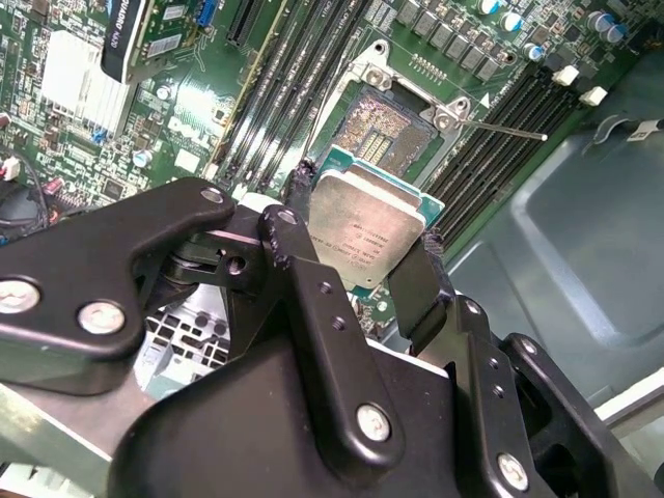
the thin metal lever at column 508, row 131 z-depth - 229mm
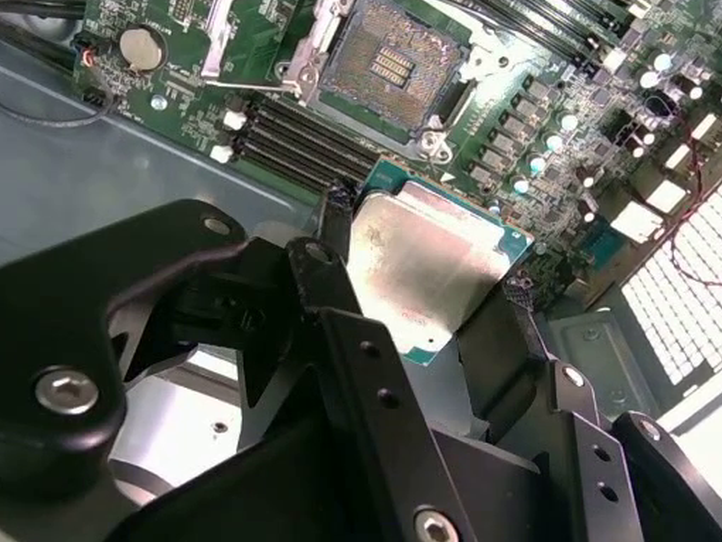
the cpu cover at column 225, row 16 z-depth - 221mm
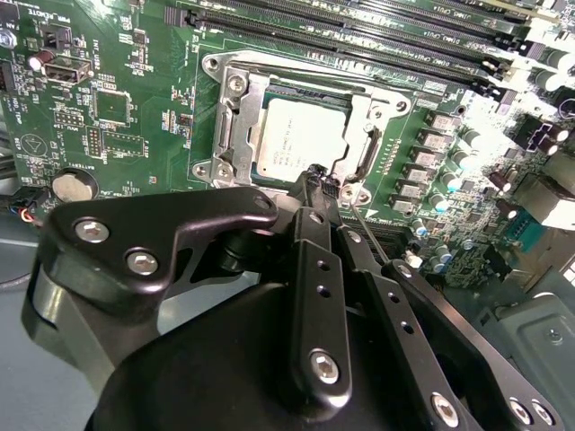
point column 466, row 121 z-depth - 185mm
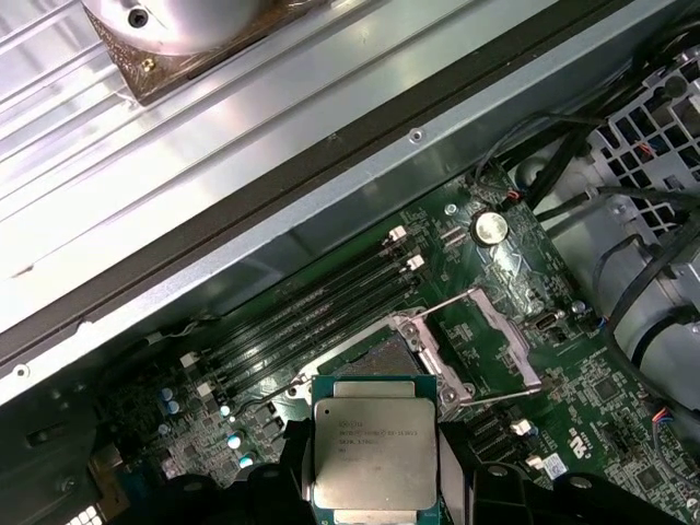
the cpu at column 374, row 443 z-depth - 147mm
